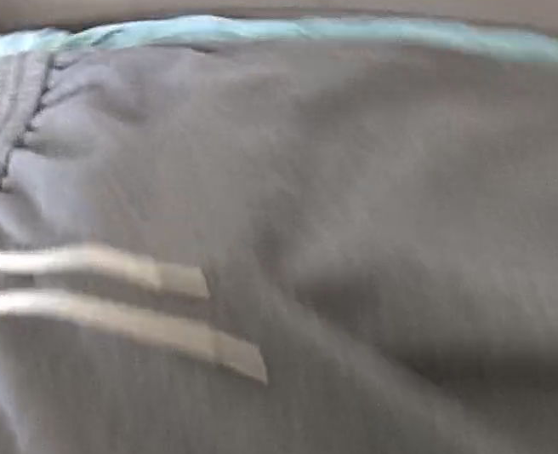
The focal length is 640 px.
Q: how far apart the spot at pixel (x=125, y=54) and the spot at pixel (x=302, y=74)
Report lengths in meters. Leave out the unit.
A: 0.148
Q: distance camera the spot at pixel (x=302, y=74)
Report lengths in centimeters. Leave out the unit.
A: 42.4
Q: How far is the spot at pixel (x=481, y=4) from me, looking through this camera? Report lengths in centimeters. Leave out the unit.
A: 123.4
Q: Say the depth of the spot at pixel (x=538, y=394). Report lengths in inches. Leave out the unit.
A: 10.0
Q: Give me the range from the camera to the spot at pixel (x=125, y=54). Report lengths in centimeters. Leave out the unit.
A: 47.4
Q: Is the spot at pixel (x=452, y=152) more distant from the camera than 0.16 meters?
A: yes
